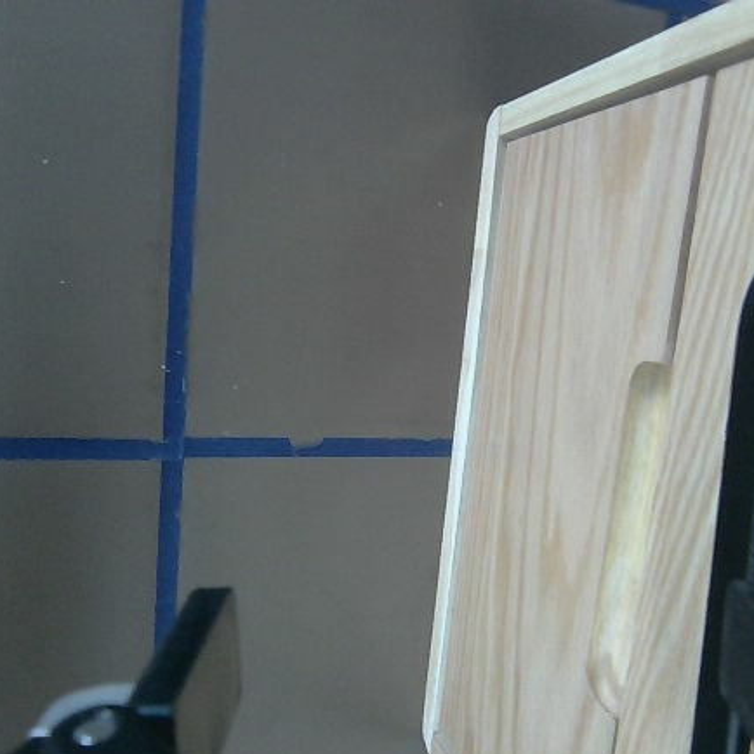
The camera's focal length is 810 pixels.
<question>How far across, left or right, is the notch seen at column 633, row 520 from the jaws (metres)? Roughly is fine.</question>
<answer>0.06 m to the right.</answer>
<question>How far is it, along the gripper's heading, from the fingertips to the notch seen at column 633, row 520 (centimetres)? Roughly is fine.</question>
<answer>12 cm.</answer>
